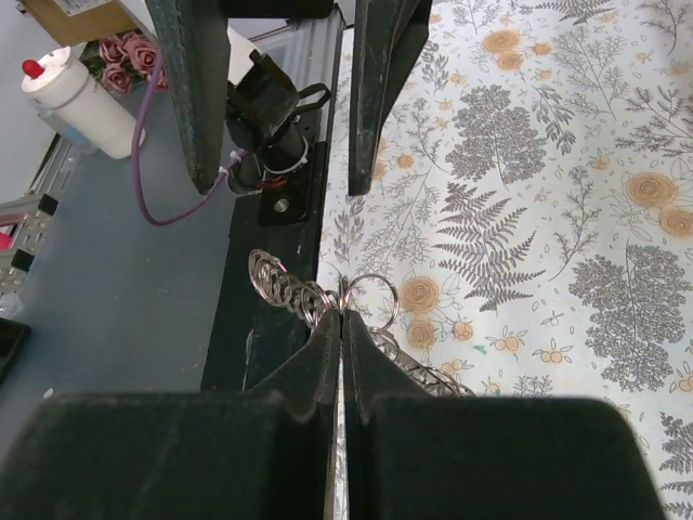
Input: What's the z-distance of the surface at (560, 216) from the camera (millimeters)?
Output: Somewhere near 414 mm.
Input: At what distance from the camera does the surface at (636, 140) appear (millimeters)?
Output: 423 mm from the camera.
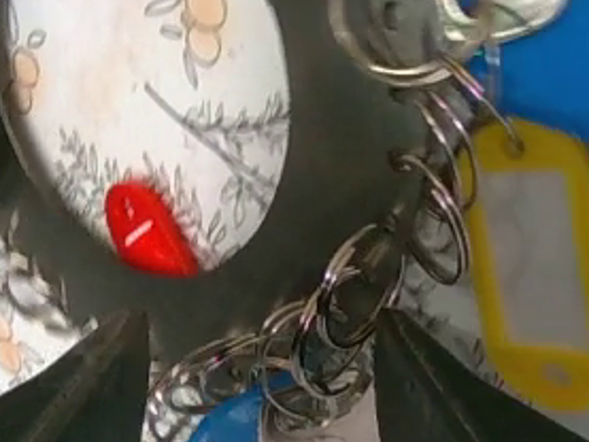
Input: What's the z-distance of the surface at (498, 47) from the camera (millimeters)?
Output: Somewhere near 125 mm.
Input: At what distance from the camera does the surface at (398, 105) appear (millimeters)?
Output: 139 mm from the camera.
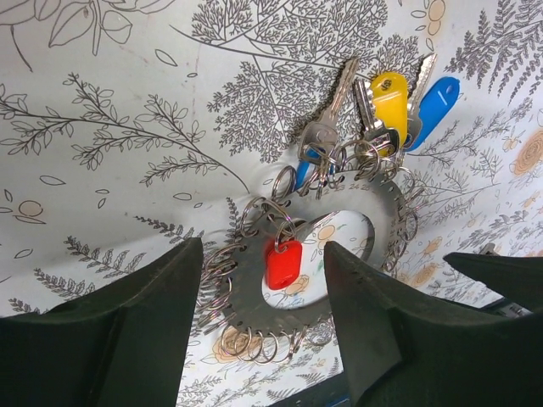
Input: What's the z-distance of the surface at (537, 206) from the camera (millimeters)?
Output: Somewhere near 351 mm.
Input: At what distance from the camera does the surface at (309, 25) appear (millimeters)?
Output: 137 mm from the camera.
